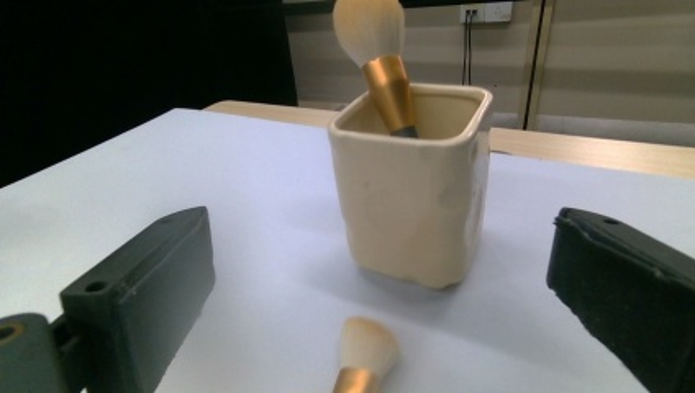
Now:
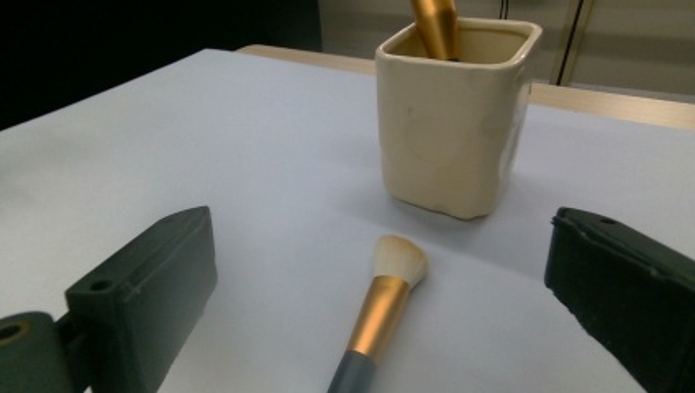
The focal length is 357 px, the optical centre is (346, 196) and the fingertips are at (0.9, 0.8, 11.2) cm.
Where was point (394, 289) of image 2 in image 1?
[362, 384]
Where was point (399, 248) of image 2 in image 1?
[365, 333]
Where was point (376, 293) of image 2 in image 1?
[343, 389]
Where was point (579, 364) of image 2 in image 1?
out of view
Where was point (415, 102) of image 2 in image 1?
[371, 177]
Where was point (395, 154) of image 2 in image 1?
[358, 227]
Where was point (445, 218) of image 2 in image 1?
[416, 288]
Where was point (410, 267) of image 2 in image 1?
[379, 356]
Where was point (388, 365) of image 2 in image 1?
out of view
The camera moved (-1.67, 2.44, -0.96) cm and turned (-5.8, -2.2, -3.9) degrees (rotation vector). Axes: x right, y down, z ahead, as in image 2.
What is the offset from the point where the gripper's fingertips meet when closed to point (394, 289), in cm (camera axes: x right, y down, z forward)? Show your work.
In image 1: (362, 384)
Lens distortion: small
With the camera's turn undone = (362, 384) rotated by (5.8, 2.2, 3.9) degrees = (364, 341)
Parallax in y = 341 − 289 = 52 px
Pixels from centre = 341 − 196 = 145 px
Depth = (focal length × move down − pixels from centre × move ahead) / parallax = (357 × 2.44 − 145 × (-0.96)) / 52 = (871.08 − (-139.2)) / 52 = 1010.28 / 52 = 19.4 cm
Right of the camera = (x − centre x) × depth / focal length = (394 − 346) × 19.4 / 357 = 2.6 cm
Down from the camera = (y − centre y) × depth / focal length = (289 − 196) × 19.4 / 357 = 5.1 cm
From the fingertips = (right, down, depth) − fingertips = (2.6, 5.1, 19.4) − (0.9, 0.8, 11.2) = (1.7, 4.3, 8.2) cm
Between the fingers? no
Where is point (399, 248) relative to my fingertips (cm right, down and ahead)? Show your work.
In image 1: (365, 333)
Lens distortion: small
With the camera's turn undone = (365, 333) rotated by (5.8, 2.2, 3.9) degrees = (370, 295)
Parallax in y = 295 − 248 = 47 px
Pixels from centre = 295 − 196 = 99 px
Depth = (focal length × move down − pixels from centre × move ahead) / parallax = (357 × 2.44 − 99 × (-0.96)) / 47 = (871.08 − (-95.04)) / 47 = 966.12 / 47 = 20.6 cm
Right of the camera = (x − centre x) × depth / focal length = (399 − 346) × 20.6 / 357 = 3.1 cm
Down from the camera = (y − centre y) × depth / focal length = (248 − 196) × 20.6 / 357 = 3.0 cm
From the fingertips = (right, down, depth) − fingertips = (3.1, 3.0, 20.6) − (0.9, 0.8, 11.2) = (2.2, 2.2, 9.4) cm
Between the fingers? no
